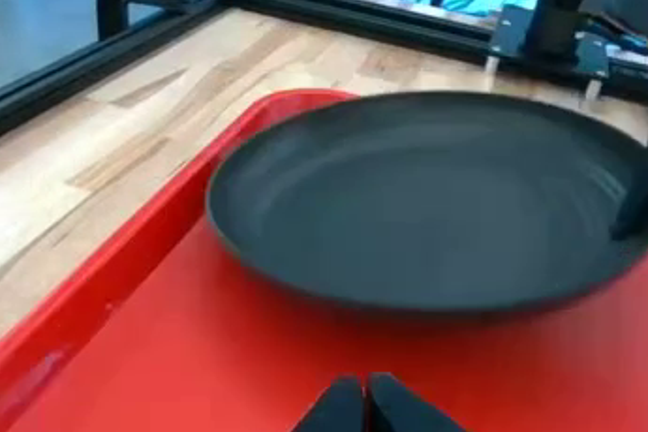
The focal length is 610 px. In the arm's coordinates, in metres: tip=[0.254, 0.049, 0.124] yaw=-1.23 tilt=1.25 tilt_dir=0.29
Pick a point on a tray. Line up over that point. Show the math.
Tray: pixel (126, 404)
Spot straight below the gripper: below the image
Offset right in the image ≈ -0.073 m
Offset up in the image ≈ 0.105 m
Image right, in the arm's axes = (cos(yaw), sin(yaw)) = (cos(-1.23), sin(-1.23)) = (0.334, -0.942)
Image up, in the arm's axes = (-sin(yaw), cos(yaw)) = (0.942, 0.334)
Move = offset right × image right + offset up × image up = -0.073 × (0.334, -0.942) + 0.105 × (0.942, 0.334) = (0.075, 0.104) m
Goal = tip + move = (0.254, 0.049) + (0.075, 0.104) = (0.329, 0.153) m
Length of the move = √(0.075² + 0.104²) = 0.128 m
Lined up already (within 0.02 m)? 0.128 ≥ 0.02, so no
